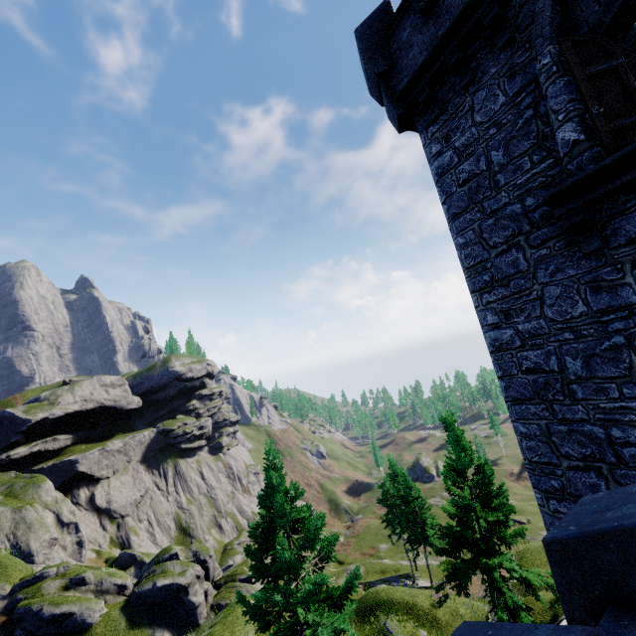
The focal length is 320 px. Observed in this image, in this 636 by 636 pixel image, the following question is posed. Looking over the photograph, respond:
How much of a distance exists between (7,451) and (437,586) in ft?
214

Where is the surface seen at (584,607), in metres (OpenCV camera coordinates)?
(3.08, 3.34, 3.67)

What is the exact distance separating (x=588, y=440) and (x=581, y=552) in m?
3.83

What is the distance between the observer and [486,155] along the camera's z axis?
767 cm

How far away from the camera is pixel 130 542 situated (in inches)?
2055

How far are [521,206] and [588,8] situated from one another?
3.61 meters

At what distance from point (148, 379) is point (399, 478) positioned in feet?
190

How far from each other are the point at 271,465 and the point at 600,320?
11.2 metres

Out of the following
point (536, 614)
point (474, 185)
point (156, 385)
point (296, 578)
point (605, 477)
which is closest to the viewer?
point (605, 477)

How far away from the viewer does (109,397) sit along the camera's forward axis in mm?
62812

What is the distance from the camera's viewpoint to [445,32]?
7656 mm

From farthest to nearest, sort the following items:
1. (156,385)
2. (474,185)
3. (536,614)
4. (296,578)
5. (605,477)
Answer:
(156,385)
(536,614)
(296,578)
(474,185)
(605,477)

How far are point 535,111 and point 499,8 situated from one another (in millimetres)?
2422

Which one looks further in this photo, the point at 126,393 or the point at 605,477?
the point at 126,393

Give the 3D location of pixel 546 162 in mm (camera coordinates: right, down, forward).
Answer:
(4732, -3227, 6598)

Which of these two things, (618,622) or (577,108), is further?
(577,108)

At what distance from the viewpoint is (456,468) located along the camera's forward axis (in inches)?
604

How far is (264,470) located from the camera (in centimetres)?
1220

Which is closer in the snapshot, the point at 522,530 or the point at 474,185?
the point at 474,185

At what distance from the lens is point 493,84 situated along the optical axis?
7336 millimetres

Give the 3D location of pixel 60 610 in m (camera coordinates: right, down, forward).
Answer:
(-20.59, 23.37, 25.39)

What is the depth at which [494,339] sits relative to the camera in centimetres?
804

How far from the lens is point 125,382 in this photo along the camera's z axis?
7162cm
